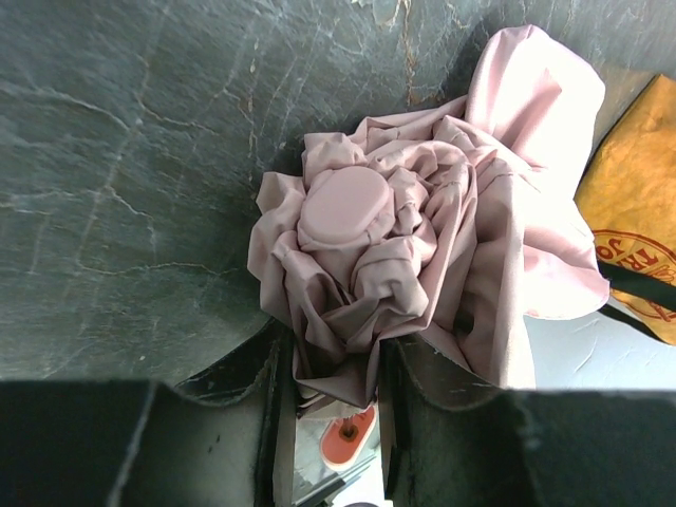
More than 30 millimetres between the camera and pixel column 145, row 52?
yes

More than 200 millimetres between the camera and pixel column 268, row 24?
no

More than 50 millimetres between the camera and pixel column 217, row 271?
yes

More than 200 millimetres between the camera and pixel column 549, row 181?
no

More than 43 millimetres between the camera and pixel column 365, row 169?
yes

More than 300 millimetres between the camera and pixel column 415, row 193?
no

